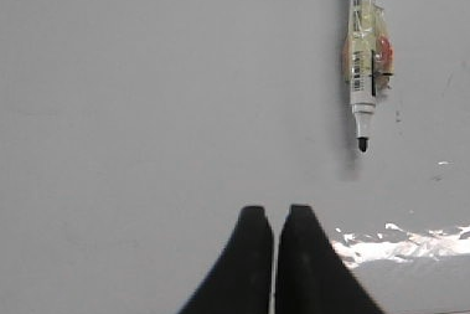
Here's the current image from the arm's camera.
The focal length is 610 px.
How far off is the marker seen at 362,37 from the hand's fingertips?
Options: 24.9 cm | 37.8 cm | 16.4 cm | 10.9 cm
24.9 cm
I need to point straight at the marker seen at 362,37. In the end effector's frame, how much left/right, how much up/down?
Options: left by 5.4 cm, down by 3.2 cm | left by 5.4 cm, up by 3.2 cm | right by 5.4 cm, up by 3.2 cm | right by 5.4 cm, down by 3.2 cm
right by 5.4 cm, down by 3.2 cm
